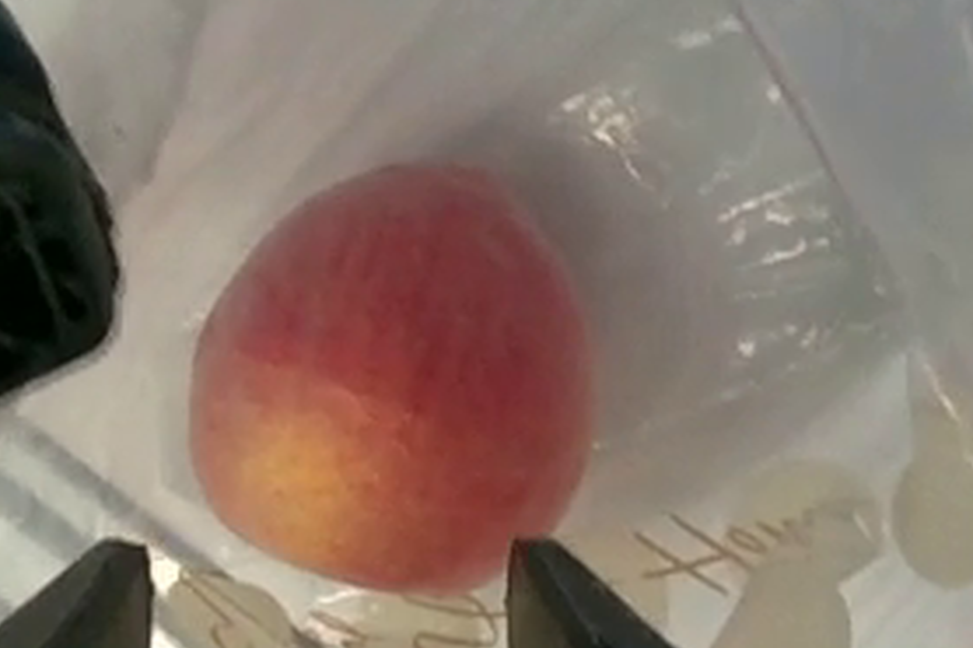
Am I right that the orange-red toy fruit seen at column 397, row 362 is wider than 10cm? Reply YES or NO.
NO

